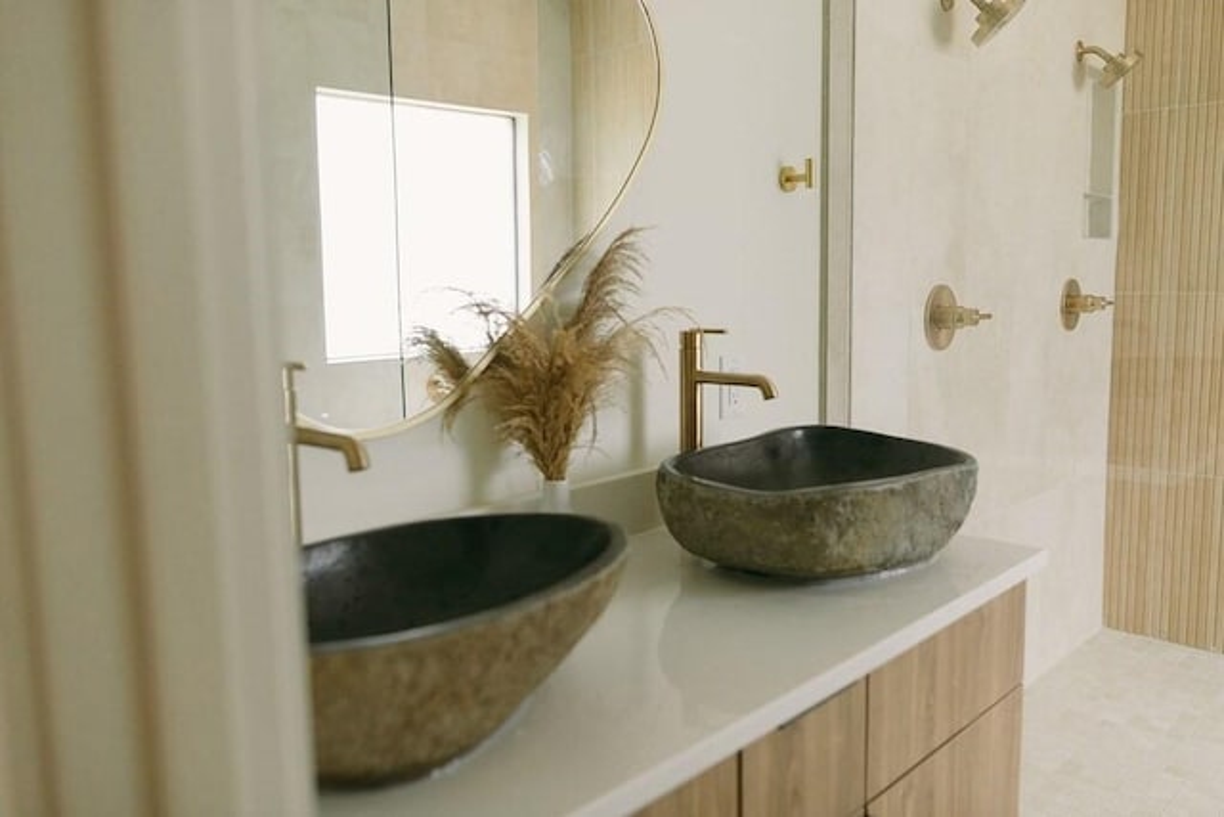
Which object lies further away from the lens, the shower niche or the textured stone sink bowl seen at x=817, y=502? the shower niche
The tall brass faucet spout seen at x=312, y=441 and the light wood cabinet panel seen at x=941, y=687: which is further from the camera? the light wood cabinet panel
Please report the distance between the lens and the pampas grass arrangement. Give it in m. approx. 1.98 metres
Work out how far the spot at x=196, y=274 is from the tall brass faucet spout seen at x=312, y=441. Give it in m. approx. 0.54 metres
